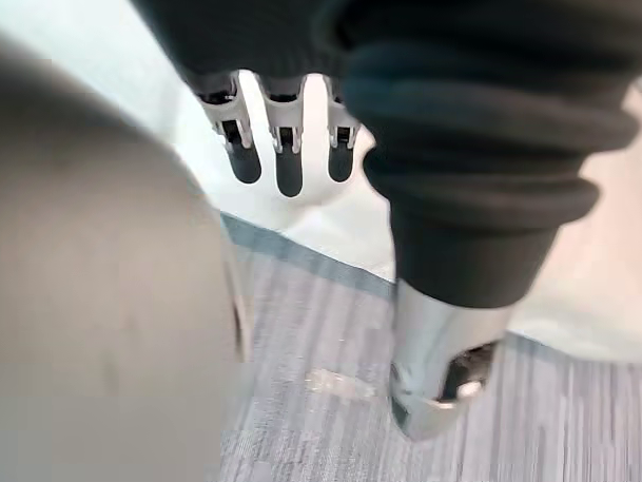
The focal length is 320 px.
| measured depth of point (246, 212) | 470 mm |
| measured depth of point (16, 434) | 117 mm |
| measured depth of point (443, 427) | 83 mm |
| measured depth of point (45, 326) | 147 mm |
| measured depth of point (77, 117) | 151 mm |
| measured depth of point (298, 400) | 629 mm |
